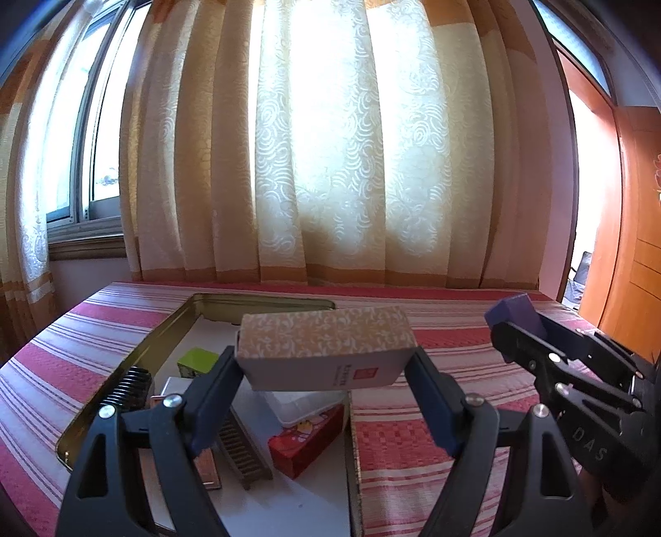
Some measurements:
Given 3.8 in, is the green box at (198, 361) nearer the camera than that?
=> nope
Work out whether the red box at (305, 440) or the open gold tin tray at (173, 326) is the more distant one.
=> The open gold tin tray is deeper.
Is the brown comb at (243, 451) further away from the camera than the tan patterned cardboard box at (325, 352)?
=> yep
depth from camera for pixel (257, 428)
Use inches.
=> About 7 in.
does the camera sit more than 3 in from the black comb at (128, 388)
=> yep
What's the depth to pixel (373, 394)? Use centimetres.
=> 23 cm from the camera.
